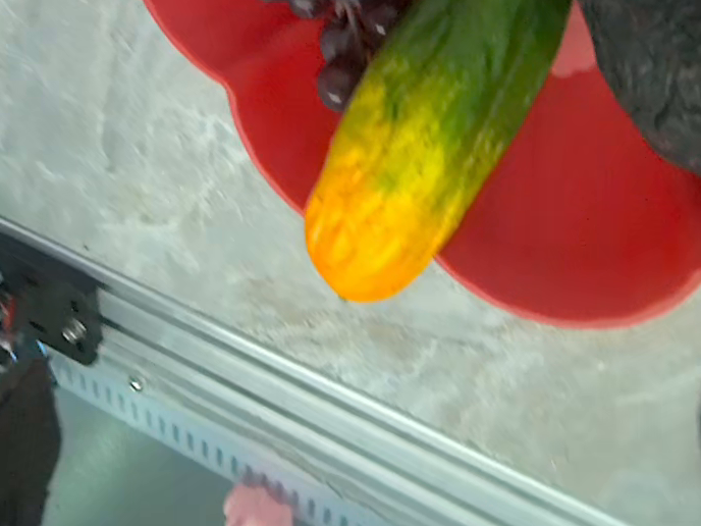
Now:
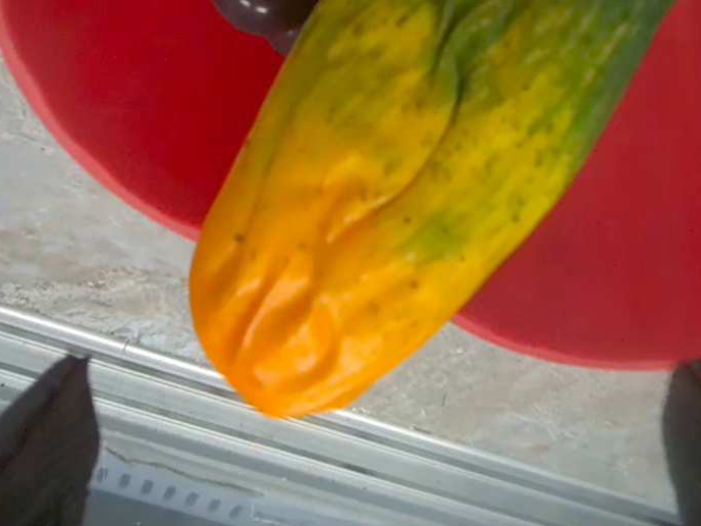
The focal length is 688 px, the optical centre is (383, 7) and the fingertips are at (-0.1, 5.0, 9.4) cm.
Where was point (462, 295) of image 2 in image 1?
[409, 217]
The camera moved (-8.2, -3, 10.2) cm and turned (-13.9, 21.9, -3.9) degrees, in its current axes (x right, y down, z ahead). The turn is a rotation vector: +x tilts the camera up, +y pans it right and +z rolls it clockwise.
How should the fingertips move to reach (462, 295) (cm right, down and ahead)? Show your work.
Match in image 1: (409, 217)
Lens distortion: small
Without the rotation = (409, 217) rotated by (13.9, -21.9, 3.9) degrees = (131, 42)
Disparity in x = 131 - 462 = -331 px
Pixels from centre = 131 - 383 = -252 px
Depth = (focal length * move right - pixels from centre * move ahead) / disparity = (688 * (-8.2) - (-252) * 10.2) / (-331) = (-5641.6 - (-2570.4)) / (-331) = -3071.2 / (-331) = 9.3 cm
Right of the camera ~ 1.1 cm
Down from the camera ~ 3.7 cm
Offset = (right, down, depth) - fingertips = (1.1, 3.7, 9.3) - (-0.1, 5.0, 9.4) = (1.2, -1.3, -0.1) cm
Between the fingers? maybe
